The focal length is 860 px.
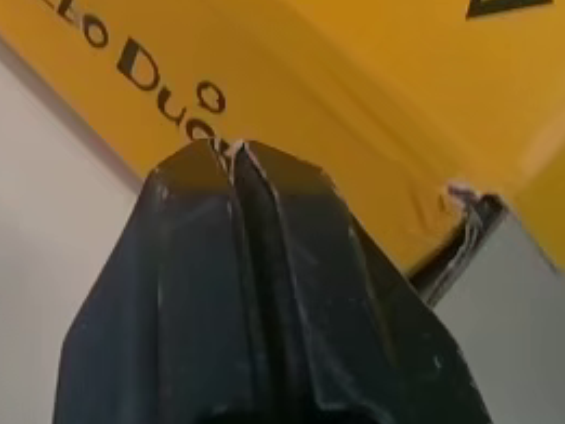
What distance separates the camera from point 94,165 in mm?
158

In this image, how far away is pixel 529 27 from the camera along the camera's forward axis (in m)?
0.11

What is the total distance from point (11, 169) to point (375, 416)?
109 millimetres

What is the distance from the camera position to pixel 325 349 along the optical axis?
0.215 feet

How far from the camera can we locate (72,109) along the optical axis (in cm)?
16.1

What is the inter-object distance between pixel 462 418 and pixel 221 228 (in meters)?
0.02

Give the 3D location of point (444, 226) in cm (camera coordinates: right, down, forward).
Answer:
(2.0, 0.2, 11.2)

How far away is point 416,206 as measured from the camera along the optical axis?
112 mm

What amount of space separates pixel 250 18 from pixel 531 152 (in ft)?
0.13

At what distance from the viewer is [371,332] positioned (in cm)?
6.8

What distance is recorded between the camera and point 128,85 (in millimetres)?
143

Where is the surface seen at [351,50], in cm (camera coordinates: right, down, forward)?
(0.8, -2.0, 10.7)

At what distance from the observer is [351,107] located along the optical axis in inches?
4.31

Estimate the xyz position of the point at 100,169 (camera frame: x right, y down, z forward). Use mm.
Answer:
(-34, -8, 158)

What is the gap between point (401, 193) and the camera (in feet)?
0.37

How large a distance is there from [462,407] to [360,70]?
5.1cm
